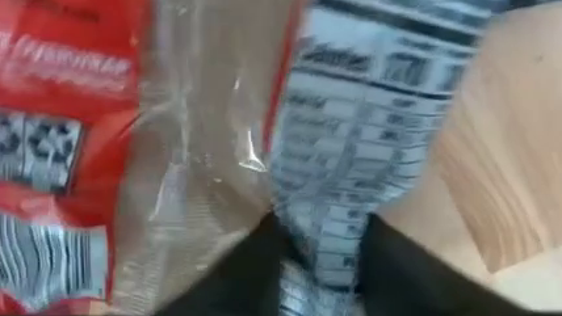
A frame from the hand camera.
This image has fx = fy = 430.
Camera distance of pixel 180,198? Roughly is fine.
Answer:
4 inches
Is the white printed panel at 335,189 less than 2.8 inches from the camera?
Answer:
no
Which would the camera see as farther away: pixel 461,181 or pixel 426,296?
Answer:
pixel 461,181
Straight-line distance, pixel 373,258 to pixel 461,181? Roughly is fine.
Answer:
1 inch
